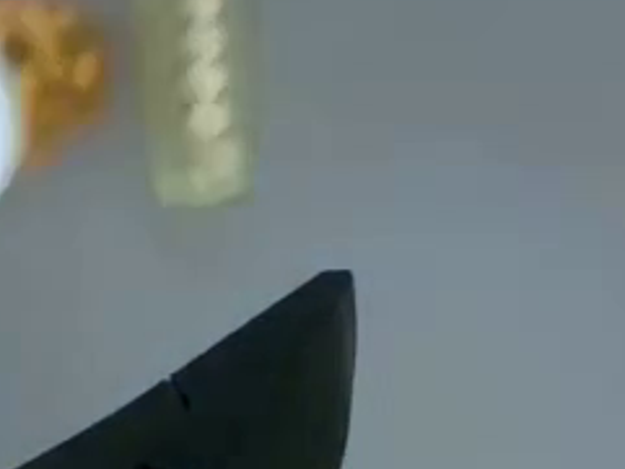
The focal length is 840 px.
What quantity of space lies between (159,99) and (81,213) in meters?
0.040

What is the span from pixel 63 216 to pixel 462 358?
0.366 ft

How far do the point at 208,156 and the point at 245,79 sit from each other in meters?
0.022

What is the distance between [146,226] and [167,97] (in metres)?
0.037

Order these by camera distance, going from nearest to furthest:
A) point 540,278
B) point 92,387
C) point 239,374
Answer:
point 239,374 < point 540,278 < point 92,387

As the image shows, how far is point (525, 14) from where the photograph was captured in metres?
0.202

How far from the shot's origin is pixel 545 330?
0.228 meters

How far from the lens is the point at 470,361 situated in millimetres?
233

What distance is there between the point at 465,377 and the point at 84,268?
4.17 inches

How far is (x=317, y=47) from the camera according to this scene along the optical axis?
21.1 centimetres

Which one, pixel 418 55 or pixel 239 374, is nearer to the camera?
pixel 239 374

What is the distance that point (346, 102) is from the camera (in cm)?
21.4

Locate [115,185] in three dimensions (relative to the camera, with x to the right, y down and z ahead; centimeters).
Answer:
(-4.9, -1.3, 22.7)

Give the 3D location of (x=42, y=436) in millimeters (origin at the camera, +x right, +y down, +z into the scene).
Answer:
(-72, 55, 252)

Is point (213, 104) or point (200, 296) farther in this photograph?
point (200, 296)

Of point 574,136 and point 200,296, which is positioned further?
point 200,296

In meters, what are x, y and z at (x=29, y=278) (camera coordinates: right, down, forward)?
(-0.072, 0.011, 0.238)

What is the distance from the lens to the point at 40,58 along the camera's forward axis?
0.192 meters

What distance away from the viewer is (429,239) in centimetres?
22.3

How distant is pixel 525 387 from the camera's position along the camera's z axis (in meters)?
0.234

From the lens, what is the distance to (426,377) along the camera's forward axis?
23.6 cm

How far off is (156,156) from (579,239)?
0.364ft

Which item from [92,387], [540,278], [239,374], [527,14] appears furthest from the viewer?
[92,387]
